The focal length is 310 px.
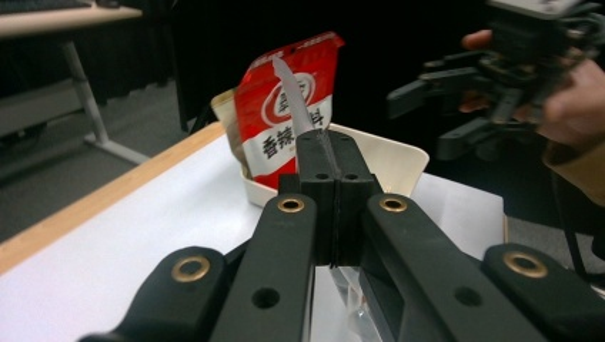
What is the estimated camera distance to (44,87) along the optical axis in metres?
1.444

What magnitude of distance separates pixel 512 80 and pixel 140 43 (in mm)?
2569

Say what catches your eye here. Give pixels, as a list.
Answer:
- bag (290, 89)

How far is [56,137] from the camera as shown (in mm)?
1823

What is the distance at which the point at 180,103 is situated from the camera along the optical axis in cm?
143.8

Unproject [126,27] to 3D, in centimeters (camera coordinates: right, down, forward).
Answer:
(-65.7, -53.7, 115.2)

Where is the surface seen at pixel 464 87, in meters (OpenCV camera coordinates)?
(0.152, -0.077, 0.287)

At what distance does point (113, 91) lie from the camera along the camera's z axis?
2203mm

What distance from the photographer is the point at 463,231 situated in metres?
0.436

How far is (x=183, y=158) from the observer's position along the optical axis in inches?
22.31

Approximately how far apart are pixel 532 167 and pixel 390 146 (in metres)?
1.062

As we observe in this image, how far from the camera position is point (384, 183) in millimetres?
479

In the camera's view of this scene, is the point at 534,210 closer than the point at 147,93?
Yes

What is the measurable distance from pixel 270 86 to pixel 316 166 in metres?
0.270

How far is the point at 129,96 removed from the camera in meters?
2.332

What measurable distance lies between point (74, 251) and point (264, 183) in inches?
9.60

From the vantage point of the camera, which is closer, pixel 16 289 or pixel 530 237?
pixel 16 289

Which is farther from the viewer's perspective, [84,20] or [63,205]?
[63,205]
